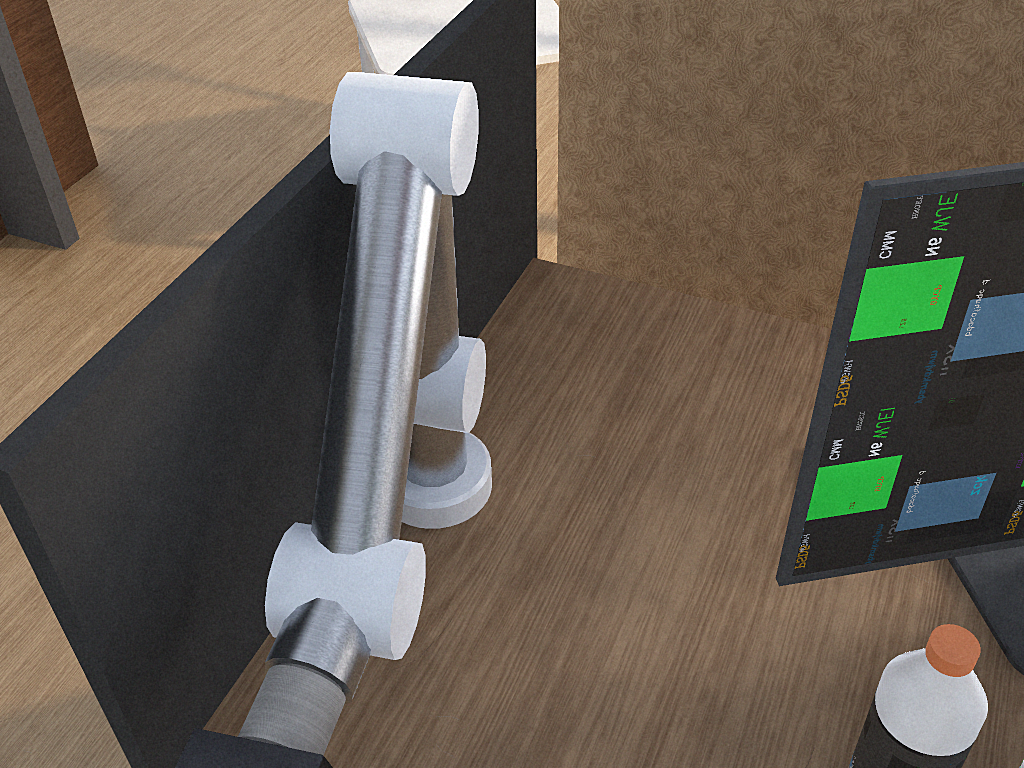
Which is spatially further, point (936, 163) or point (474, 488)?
point (936, 163)

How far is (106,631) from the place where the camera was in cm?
71.5

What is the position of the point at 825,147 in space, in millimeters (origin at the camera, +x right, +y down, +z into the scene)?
(341, -257, 1212)

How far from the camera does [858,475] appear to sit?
79.0 cm

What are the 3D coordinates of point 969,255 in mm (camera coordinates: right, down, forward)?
(274, -77, 668)

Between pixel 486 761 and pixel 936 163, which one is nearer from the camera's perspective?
pixel 486 761

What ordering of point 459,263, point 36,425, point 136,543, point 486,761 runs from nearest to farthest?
1. point 36,425
2. point 136,543
3. point 486,761
4. point 459,263

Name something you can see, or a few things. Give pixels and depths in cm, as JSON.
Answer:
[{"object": "bottle", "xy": [926, 706], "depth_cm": 70.4}]

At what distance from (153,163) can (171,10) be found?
0.939 metres

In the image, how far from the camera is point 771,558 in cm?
97.7

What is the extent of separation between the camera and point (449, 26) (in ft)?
3.233

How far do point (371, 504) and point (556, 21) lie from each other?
1.864 meters

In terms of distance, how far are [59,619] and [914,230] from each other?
0.570 metres

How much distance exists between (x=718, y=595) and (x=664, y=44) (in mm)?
608

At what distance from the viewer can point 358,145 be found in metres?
0.777

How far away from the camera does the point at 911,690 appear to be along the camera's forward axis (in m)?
0.711

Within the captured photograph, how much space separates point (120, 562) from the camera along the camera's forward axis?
71.0 centimetres

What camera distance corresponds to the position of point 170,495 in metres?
0.743
